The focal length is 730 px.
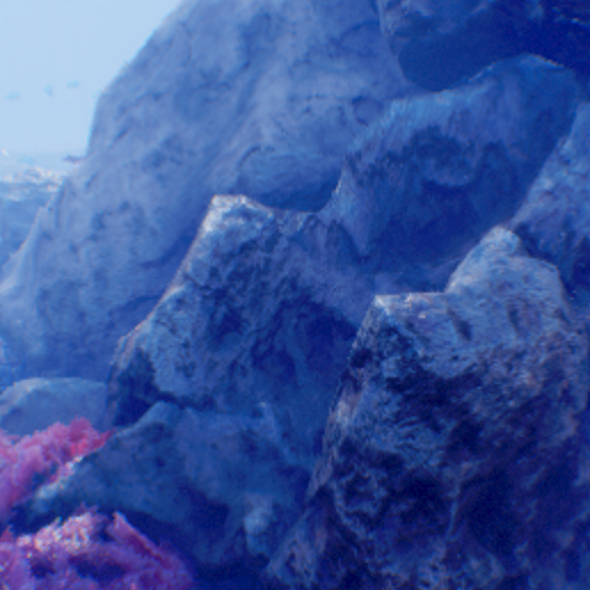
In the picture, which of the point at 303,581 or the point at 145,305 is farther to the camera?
the point at 145,305

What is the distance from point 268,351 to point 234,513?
4.14ft

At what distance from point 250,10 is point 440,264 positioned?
12.3 ft

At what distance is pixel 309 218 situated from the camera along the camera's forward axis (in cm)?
602

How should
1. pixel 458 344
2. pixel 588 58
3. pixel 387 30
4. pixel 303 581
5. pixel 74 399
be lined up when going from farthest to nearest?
pixel 74 399
pixel 387 30
pixel 588 58
pixel 303 581
pixel 458 344

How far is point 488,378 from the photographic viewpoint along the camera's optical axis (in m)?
4.15

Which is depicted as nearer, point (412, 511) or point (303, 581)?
point (412, 511)

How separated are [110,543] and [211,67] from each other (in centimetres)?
521

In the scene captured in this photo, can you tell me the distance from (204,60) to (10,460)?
4.67 meters

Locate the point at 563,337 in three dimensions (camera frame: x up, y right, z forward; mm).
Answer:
(-276, 1735, 4595)

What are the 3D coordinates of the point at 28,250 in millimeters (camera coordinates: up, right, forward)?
(594, -3615, 10285)

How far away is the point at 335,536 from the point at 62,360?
5327mm

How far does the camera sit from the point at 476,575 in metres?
4.28

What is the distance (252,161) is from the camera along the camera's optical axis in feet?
22.8

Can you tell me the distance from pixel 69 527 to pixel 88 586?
50 cm

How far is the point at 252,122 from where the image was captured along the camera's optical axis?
7.28 metres

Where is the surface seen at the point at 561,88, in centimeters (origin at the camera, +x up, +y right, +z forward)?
(175, 228, 615)

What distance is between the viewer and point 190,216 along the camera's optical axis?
7811mm

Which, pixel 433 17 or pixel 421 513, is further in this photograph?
pixel 433 17

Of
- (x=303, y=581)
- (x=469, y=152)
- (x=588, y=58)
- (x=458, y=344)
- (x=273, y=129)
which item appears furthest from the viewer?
(x=273, y=129)

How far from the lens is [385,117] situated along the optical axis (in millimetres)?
6269

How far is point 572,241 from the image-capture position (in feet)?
17.2

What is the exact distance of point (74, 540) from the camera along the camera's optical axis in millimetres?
4971
